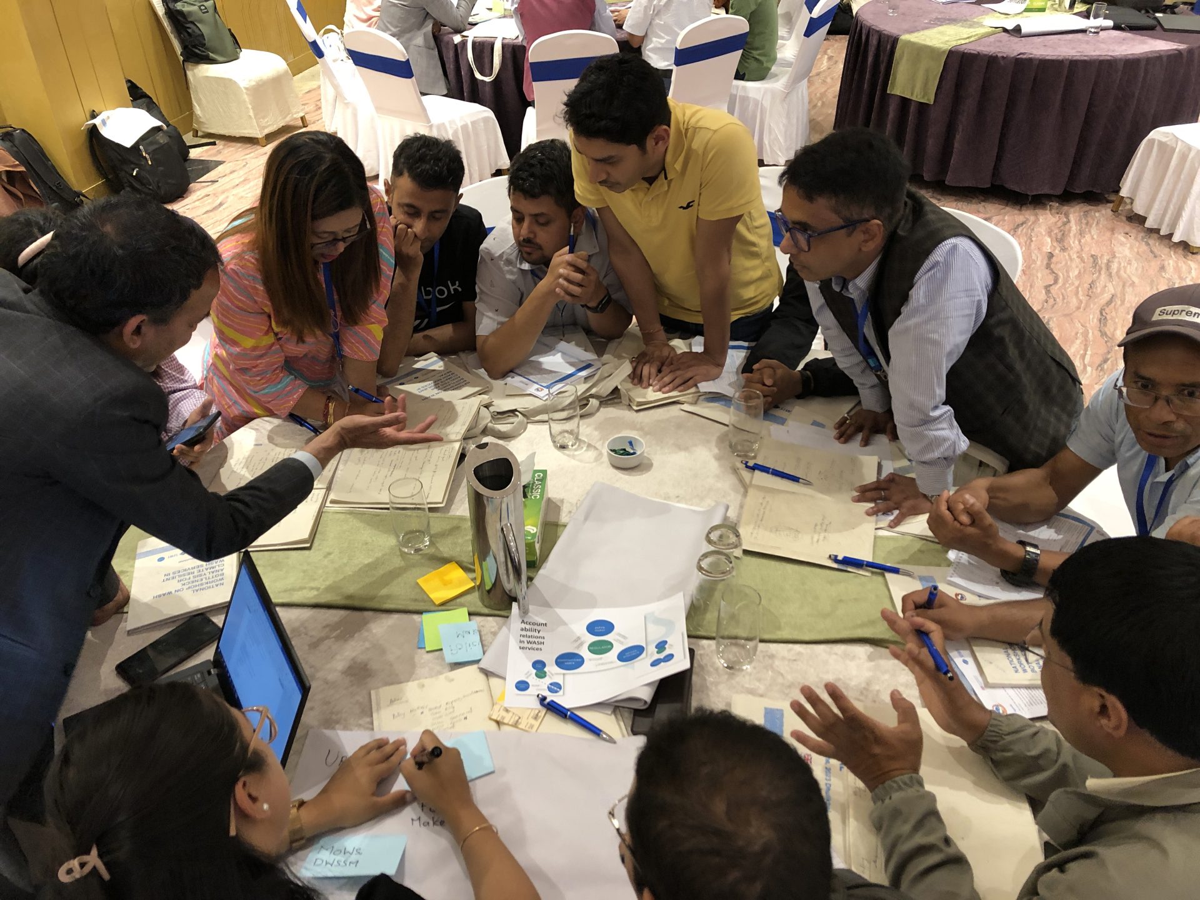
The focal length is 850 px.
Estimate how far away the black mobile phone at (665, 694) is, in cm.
132.9
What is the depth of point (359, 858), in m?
1.157
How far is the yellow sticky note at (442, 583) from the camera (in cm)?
157.6
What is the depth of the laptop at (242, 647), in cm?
126.8
